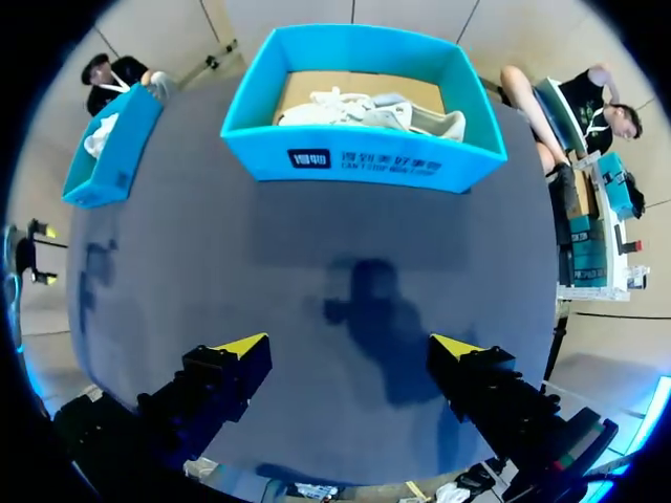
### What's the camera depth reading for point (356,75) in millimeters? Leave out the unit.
368

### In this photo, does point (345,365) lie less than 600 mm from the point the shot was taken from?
Yes

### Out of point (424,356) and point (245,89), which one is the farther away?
point (424,356)

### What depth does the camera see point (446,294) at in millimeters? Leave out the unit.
342

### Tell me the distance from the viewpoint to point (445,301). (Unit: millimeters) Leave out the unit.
341

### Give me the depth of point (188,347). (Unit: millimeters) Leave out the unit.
311

